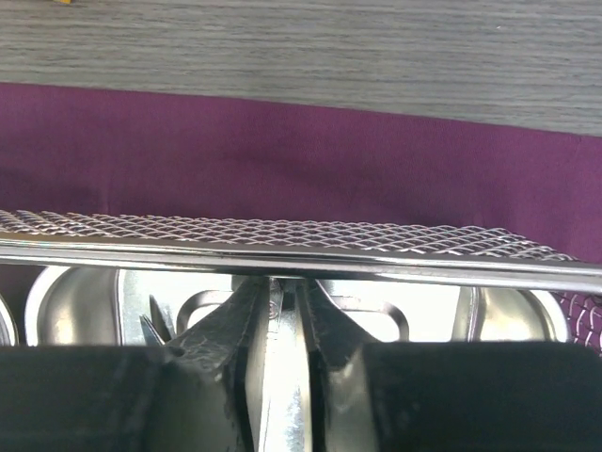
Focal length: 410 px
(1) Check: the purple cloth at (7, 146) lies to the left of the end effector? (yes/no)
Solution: Yes.
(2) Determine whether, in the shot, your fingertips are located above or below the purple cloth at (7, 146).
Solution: Below.
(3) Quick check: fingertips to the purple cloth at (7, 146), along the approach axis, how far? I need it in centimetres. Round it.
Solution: Approx. 5 cm.
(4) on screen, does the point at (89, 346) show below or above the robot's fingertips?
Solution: Below.
